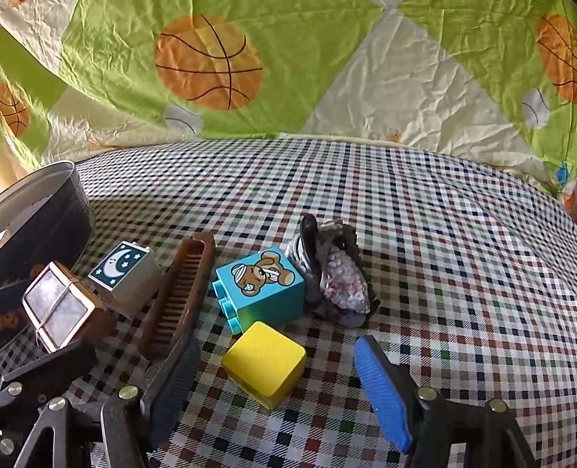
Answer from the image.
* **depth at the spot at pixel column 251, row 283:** 13.2 cm
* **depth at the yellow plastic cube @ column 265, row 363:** 10.4 cm
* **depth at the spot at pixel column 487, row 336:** 13.1 cm
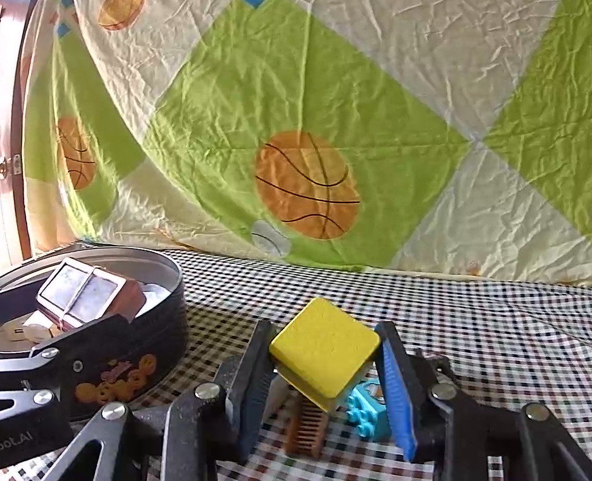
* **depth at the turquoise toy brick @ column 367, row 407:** 18.8 cm
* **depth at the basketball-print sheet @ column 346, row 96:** 40.3 cm
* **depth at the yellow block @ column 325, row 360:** 9.9 cm
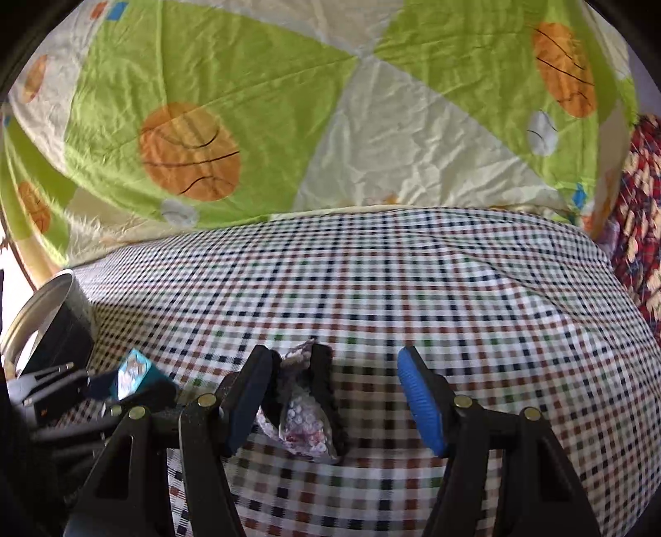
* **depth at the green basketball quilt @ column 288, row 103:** 23.1 cm
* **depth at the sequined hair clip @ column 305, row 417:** 11.0 cm
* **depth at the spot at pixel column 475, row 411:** 6.7 cm
